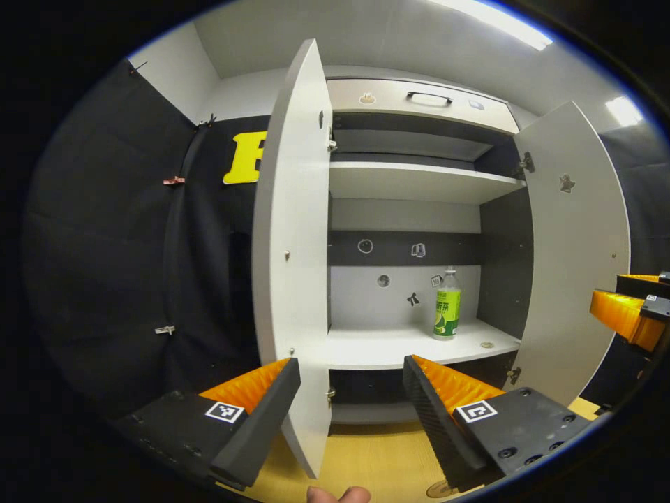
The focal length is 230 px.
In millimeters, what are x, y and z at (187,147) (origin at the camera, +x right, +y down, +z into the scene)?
(-715, -558, 782)

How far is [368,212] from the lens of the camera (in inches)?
26.57

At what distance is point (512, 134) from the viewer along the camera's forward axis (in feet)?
1.176

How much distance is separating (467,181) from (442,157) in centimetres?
26.7

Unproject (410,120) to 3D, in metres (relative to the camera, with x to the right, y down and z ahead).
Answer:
(0.168, -0.350, 0.417)

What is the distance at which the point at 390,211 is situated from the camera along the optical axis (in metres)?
0.672

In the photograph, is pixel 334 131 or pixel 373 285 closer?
pixel 334 131

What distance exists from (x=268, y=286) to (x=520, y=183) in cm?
59.4

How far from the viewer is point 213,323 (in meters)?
0.811

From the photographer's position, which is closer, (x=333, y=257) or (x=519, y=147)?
(x=519, y=147)

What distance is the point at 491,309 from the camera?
1.781ft

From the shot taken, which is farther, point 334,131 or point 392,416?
point 334,131

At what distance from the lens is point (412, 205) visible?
2.196 feet

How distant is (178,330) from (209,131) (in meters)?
1.059

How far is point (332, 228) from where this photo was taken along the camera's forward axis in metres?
0.677

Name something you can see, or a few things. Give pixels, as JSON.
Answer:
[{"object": "clear bottle", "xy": [447, 305]}, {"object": "wooden table", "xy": [373, 454]}, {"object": "round disc", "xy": [440, 489]}]

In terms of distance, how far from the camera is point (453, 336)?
48.2 centimetres

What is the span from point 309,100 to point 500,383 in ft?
2.653
